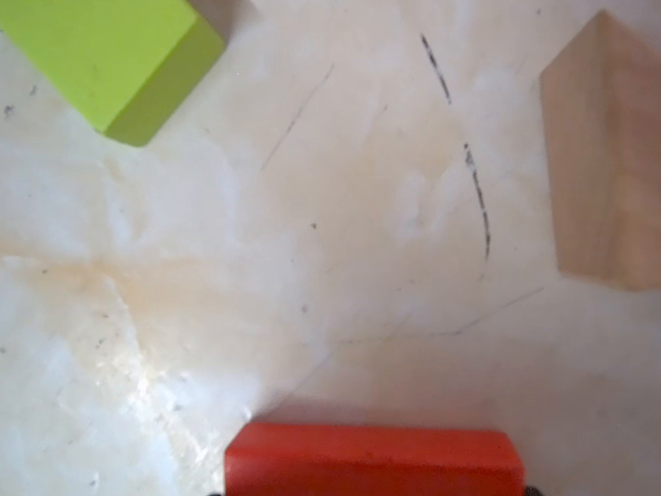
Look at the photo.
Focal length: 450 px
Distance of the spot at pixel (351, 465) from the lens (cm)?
Its depth is about 8.7 centimetres.
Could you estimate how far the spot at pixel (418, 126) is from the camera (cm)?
10.0 centimetres from the camera.
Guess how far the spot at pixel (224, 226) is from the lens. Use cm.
Estimated at 10.5 centimetres.
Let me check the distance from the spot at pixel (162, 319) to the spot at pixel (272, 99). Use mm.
Roughly 54 millimetres.
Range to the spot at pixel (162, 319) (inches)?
Looks like 4.2 inches.
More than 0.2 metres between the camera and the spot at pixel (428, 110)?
No
